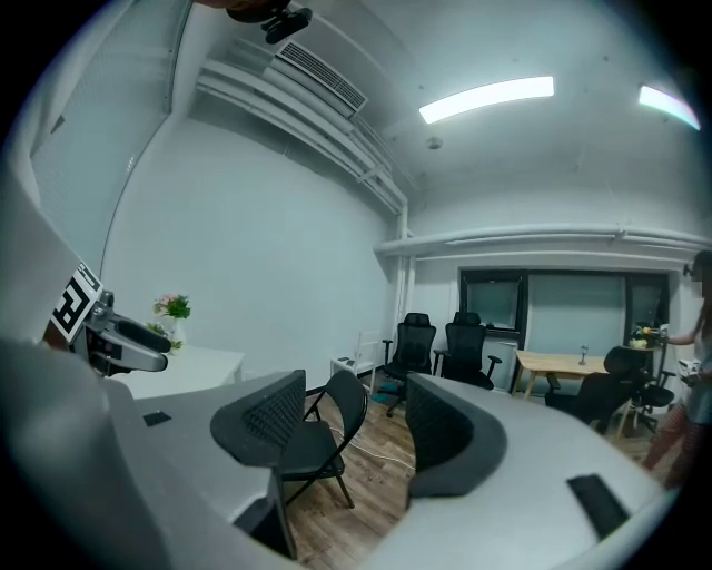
Tell me the distance from the camera to the chair @ (324, 429). Answer in meters.
0.8 m
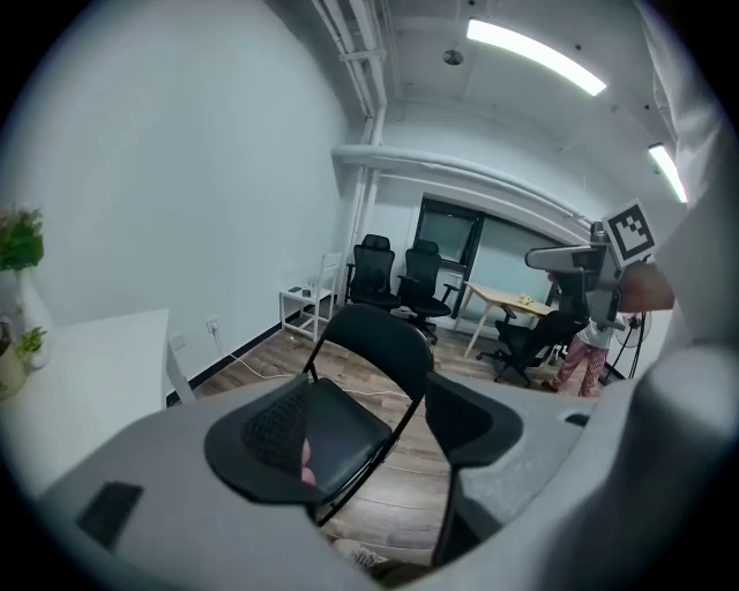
Tell me the distance from the camera to the spot at pixel (349, 186). Answer in meters.
2.3 m
